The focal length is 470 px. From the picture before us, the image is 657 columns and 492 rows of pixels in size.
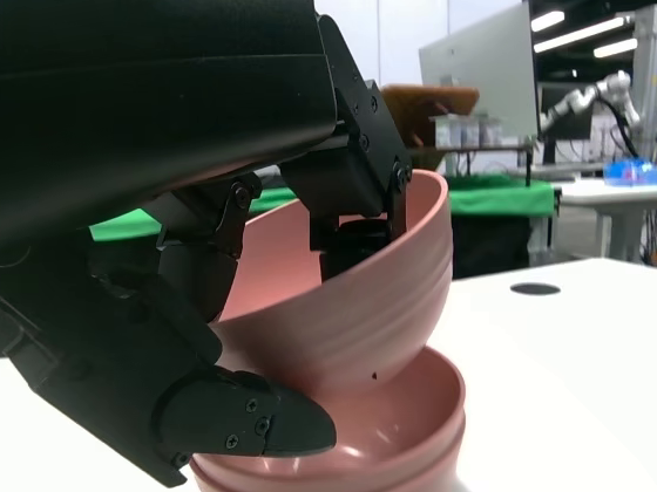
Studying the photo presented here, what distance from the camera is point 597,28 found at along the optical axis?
511.4 centimetres

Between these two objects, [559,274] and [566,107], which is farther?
[566,107]

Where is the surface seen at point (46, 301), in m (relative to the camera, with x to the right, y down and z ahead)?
(-0.043, 0.008, 0.071)

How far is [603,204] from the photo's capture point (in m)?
1.147

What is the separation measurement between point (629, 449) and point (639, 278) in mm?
420

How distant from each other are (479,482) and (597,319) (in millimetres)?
296

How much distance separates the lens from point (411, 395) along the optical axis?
0.238 m

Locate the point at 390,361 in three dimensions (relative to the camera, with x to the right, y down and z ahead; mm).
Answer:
(19, 35, 140)

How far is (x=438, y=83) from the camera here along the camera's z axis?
5.381ft

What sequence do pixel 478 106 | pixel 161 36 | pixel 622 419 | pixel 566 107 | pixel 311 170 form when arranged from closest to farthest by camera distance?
pixel 161 36
pixel 311 170
pixel 622 419
pixel 478 106
pixel 566 107

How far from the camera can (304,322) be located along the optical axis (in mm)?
118

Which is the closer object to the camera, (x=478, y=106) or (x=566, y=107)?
(x=478, y=106)

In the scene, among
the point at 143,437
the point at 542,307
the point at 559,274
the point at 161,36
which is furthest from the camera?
the point at 559,274

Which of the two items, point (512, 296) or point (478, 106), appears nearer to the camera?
point (512, 296)

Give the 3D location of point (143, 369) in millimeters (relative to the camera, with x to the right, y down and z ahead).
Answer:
(-34, 23, 86)

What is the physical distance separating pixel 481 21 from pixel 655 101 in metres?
1.525

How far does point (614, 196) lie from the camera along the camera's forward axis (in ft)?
3.655

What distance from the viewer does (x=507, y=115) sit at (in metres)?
1.372

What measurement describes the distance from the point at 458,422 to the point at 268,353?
0.100 m

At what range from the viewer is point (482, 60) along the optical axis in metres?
1.407

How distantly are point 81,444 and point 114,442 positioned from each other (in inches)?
10.03

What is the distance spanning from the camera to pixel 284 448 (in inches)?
4.38

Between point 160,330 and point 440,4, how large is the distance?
254.2cm
